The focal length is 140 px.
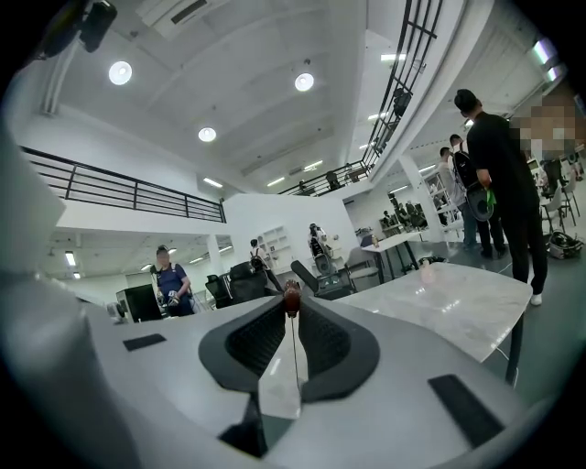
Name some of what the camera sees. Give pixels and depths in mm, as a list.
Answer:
- spoon (293,299): 98 mm

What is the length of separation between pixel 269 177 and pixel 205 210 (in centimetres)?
434.1

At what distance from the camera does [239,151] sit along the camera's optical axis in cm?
497.6

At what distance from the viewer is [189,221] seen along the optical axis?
3208 millimetres

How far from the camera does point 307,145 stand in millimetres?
5621

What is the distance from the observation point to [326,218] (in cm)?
359.1

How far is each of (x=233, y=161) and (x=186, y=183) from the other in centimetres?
248.9

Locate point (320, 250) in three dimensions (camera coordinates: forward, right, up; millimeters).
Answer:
(2913, 562, -382)

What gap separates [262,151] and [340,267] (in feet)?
17.809

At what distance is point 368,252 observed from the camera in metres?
1.941

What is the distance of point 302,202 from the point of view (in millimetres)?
3750

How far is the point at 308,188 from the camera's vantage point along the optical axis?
17.612 feet

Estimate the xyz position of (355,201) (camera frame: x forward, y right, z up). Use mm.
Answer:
(5008, 2349, 1217)

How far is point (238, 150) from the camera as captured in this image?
492.0cm

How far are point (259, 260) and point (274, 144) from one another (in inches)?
189.38

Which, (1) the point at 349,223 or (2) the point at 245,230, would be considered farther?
(2) the point at 245,230

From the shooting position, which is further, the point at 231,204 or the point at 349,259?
the point at 231,204

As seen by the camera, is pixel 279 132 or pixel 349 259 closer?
pixel 349 259
